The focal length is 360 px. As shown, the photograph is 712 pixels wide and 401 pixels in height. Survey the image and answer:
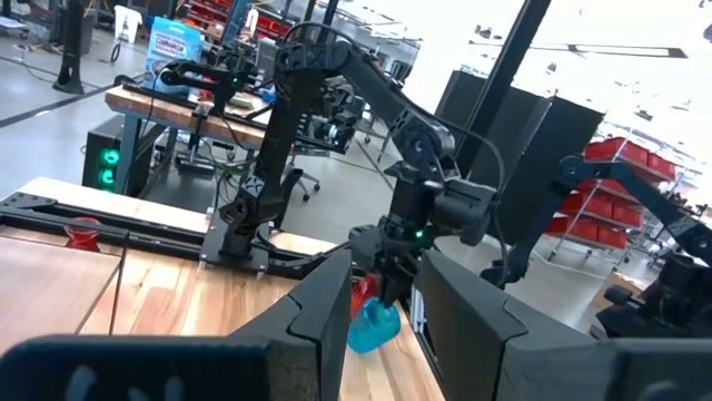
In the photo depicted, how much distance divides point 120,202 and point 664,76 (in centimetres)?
509.7

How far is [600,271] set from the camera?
181.92 inches

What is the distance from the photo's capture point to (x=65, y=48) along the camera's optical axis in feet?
12.953

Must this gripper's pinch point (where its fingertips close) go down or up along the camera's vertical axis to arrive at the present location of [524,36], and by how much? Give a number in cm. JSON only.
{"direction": "up", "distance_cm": 30.9}

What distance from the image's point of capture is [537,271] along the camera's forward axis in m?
3.962

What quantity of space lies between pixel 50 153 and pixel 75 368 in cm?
341.3

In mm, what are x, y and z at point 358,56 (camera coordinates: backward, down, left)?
(-517, -212, 0)

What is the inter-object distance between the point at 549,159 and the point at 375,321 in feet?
11.937

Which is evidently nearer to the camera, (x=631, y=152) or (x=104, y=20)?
(x=631, y=152)

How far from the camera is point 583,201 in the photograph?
4.027 metres

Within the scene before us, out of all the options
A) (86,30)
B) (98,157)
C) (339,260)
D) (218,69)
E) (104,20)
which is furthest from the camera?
(104,20)

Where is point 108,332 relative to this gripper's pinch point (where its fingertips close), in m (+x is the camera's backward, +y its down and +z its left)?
(-0.365, 0.152, 0.343)

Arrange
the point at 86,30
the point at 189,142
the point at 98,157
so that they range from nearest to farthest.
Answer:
1. the point at 98,157
2. the point at 189,142
3. the point at 86,30

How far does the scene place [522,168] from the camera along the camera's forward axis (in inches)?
144.79

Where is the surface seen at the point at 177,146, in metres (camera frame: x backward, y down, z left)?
(-2.799, -0.448, 1.412)

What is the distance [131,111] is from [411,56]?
4403 mm

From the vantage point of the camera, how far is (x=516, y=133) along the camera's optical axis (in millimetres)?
3740

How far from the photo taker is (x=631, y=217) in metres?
4.251

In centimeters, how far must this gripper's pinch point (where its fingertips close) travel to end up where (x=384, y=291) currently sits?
45.4

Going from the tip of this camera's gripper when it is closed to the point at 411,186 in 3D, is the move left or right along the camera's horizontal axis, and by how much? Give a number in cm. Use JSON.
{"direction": "right", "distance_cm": 6.0}

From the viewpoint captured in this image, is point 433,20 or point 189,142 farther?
point 433,20

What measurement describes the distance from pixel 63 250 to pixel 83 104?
4.289 metres

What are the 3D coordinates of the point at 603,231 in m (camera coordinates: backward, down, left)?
(-4.336, 0.330, -2.974)

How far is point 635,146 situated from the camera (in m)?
3.504

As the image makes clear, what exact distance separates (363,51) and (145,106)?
1347 mm

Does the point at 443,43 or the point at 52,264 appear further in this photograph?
the point at 443,43

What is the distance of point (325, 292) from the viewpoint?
0.076 metres
